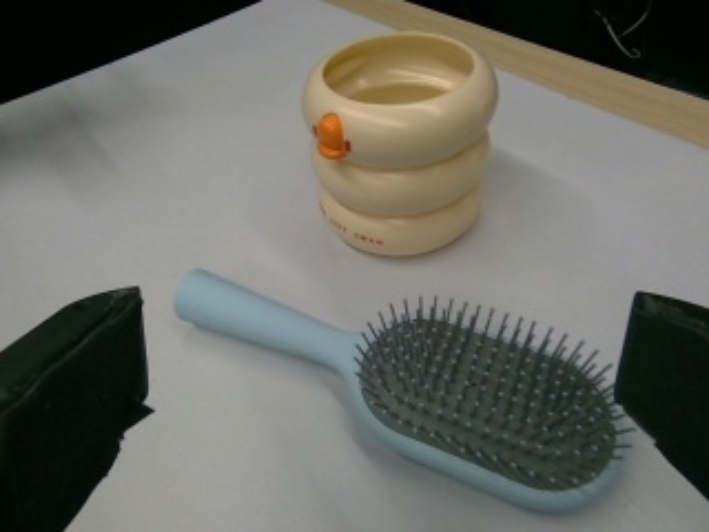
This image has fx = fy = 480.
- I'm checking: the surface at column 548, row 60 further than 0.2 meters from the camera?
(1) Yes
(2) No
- 1
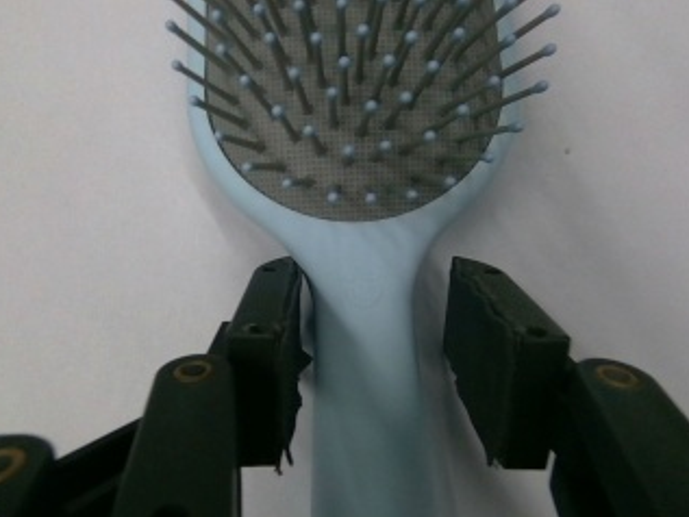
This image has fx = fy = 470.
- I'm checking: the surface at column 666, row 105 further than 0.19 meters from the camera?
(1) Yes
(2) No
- 2
